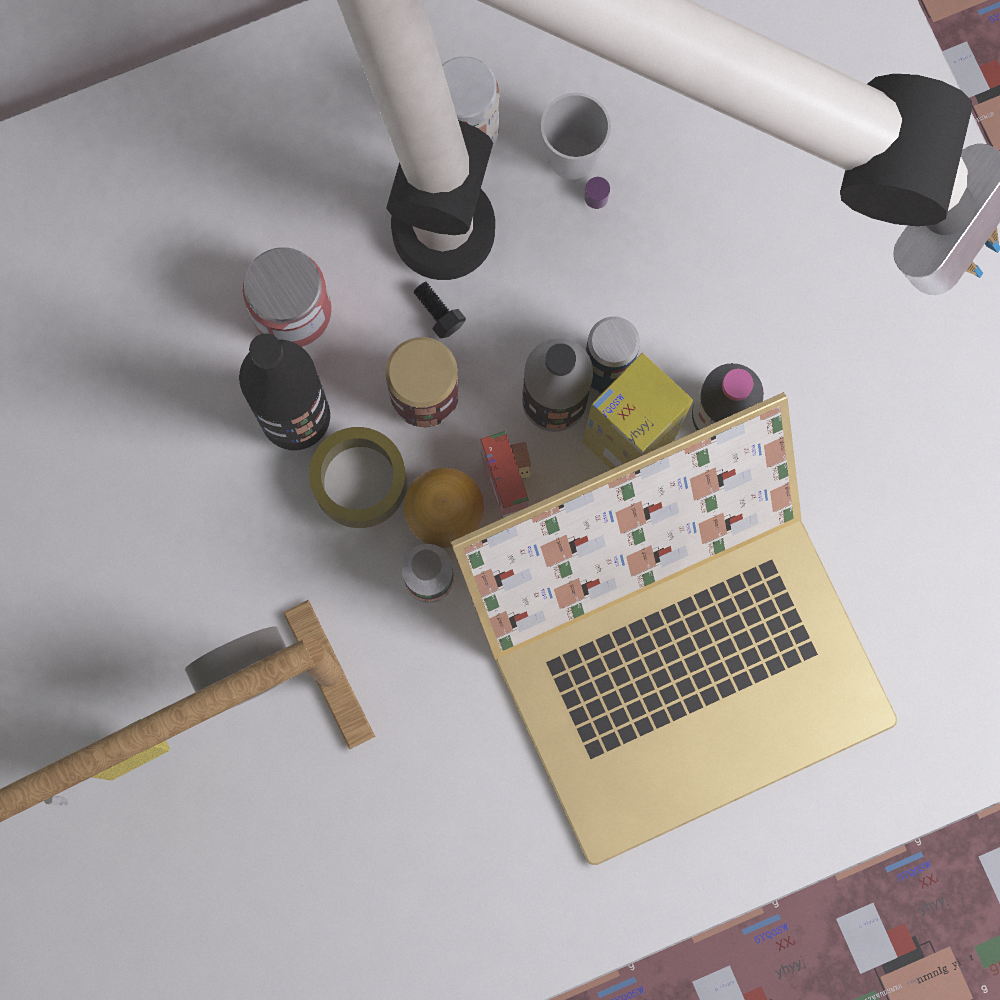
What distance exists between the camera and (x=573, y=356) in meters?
2.019

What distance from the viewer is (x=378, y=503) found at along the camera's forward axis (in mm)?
2142

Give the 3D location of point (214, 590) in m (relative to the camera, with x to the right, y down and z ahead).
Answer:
(-0.302, 0.096, 2.174)

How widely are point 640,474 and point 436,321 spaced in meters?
0.338

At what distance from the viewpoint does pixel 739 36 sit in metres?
1.545

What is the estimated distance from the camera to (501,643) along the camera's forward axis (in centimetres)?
213.2

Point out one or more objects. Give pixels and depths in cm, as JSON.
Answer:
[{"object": "cup", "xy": [574, 133], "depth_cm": 224.9}]

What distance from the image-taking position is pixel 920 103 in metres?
1.592

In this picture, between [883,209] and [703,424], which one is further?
[703,424]

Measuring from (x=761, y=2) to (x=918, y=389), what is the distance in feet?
1.537

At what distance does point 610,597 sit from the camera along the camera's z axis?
214.7cm

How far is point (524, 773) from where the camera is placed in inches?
84.41

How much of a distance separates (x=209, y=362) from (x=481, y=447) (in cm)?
31.6

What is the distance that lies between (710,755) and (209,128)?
0.871m

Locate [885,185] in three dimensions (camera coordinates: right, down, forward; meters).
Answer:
(0.297, -0.242, 1.584)

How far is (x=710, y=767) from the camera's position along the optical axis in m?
2.135

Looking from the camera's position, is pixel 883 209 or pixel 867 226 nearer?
pixel 883 209
